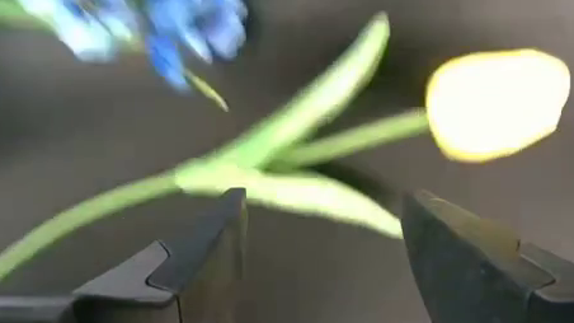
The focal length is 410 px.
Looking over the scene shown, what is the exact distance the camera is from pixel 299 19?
0.567 ft

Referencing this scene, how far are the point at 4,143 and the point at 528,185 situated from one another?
271 mm

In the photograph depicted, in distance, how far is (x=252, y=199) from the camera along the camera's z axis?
21.4 cm

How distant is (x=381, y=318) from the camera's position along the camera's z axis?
229mm

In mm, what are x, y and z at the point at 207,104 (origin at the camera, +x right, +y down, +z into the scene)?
(-38, -27, 198)

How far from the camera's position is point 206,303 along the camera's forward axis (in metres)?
0.07

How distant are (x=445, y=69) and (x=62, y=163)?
20.2 cm

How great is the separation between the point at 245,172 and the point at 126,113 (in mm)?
69

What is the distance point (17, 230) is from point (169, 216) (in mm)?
107

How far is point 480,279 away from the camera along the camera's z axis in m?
0.07

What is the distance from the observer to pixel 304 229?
0.709 feet

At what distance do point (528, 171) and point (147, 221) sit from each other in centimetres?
19.4

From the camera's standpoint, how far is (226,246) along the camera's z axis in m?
0.08

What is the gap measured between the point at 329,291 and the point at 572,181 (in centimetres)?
12.9

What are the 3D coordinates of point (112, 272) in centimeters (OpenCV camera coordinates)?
(-2.7, 1.7, 6.6)

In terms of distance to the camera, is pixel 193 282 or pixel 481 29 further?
pixel 481 29

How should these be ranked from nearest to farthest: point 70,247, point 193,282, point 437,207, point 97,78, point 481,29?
point 193,282 → point 437,207 → point 481,29 → point 97,78 → point 70,247

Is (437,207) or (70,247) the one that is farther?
(70,247)

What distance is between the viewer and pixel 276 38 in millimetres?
178

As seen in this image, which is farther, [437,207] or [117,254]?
[117,254]

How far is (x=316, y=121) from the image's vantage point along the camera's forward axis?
18.0cm

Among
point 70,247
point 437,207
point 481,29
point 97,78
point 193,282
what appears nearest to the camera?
point 193,282

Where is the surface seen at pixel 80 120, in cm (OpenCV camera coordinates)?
(-10.7, -2.2, 21.5)
